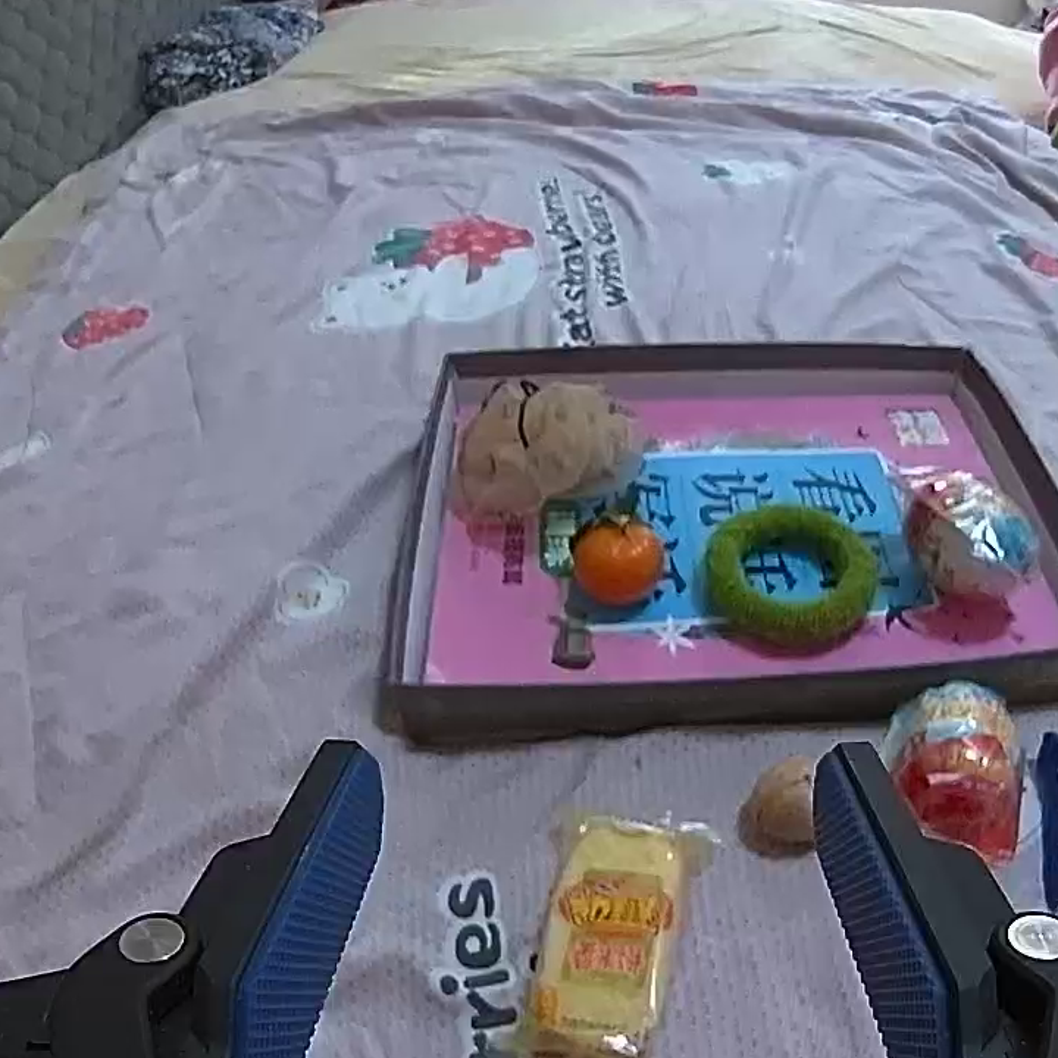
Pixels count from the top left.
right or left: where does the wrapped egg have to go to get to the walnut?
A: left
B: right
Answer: A: left
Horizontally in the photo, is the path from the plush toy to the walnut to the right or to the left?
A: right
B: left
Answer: A: right
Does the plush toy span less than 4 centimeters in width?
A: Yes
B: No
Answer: B: No
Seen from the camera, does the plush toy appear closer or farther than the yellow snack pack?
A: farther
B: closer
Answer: A: farther
